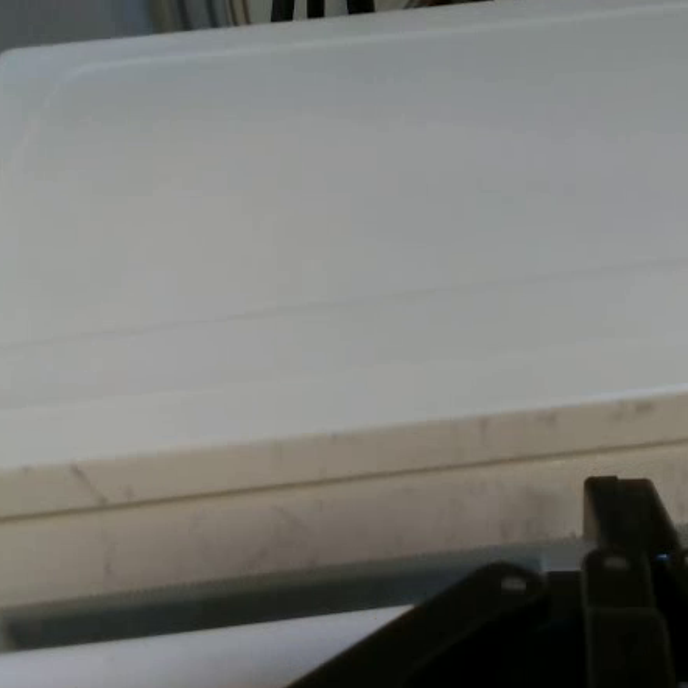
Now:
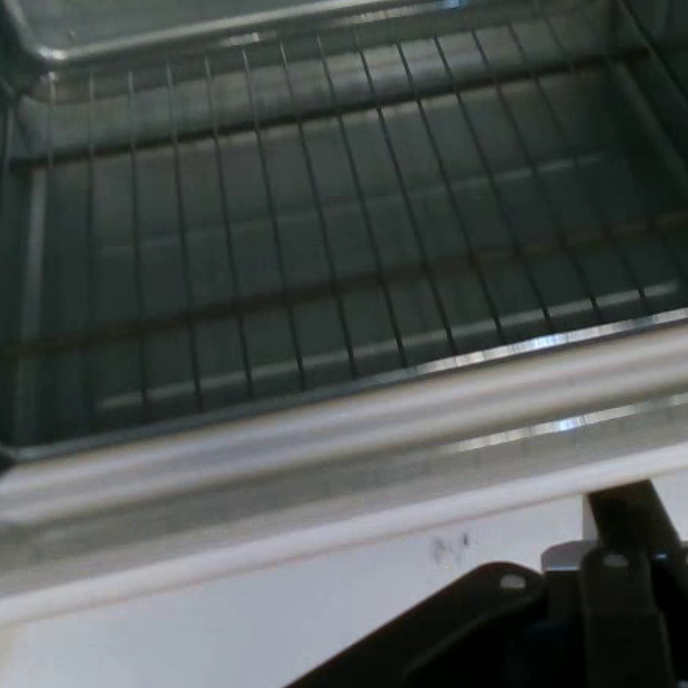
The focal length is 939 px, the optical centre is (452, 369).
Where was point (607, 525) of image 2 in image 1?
on the gripper
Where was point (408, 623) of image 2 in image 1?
on the gripper
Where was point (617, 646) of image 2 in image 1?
on the gripper
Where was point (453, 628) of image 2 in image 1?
on the gripper
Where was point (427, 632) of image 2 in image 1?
on the gripper
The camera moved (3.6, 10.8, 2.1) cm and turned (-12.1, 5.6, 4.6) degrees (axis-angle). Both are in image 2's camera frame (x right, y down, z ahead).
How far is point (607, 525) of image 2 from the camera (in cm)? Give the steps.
In image 1: it moves with the camera, so can't triangulate
Estimated depth ≈ 15.7 cm
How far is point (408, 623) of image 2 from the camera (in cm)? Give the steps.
In image 1: it moves with the camera, so can't triangulate
Estimated depth ≈ 12.5 cm
